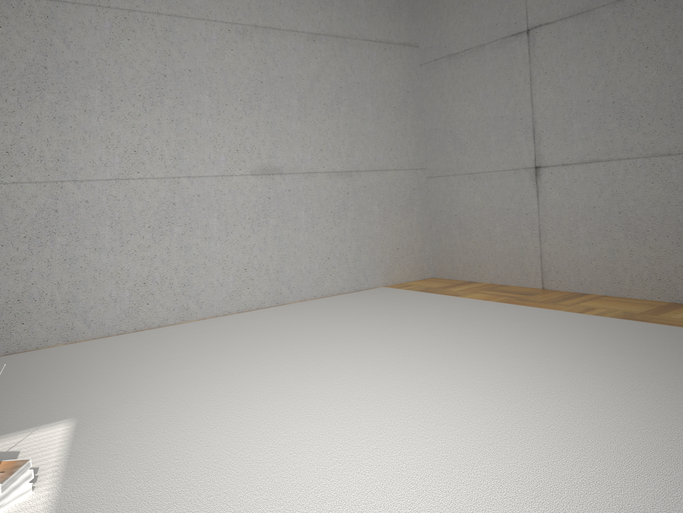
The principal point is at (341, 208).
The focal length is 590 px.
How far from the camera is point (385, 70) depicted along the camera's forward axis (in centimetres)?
611

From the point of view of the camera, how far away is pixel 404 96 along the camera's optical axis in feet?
20.5

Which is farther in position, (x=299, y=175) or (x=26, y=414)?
(x=299, y=175)

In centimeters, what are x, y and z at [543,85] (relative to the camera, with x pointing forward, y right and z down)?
(516, 176, -108)

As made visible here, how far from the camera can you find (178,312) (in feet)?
15.7

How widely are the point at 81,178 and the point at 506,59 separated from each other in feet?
12.5

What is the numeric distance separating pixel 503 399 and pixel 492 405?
3.6 inches

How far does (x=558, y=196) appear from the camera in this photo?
5102 mm

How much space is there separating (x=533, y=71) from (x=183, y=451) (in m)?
4.33

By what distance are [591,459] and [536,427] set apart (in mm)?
301

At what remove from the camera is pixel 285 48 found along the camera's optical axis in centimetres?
542

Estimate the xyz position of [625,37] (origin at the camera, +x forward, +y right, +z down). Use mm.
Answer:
(4538, 2184, -1323)

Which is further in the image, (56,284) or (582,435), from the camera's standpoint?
(56,284)

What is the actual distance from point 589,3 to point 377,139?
2.28m

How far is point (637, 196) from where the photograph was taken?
179 inches

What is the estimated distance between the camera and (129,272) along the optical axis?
4.57 m

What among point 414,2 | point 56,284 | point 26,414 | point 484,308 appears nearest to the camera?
point 26,414

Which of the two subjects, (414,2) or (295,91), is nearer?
(295,91)

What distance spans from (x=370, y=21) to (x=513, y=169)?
209cm

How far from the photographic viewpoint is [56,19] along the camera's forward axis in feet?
14.1

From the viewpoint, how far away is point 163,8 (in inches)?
188

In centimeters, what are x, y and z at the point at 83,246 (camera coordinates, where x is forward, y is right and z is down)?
(438, -192, 28)

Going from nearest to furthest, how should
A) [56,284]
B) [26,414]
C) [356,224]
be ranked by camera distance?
1. [26,414]
2. [56,284]
3. [356,224]
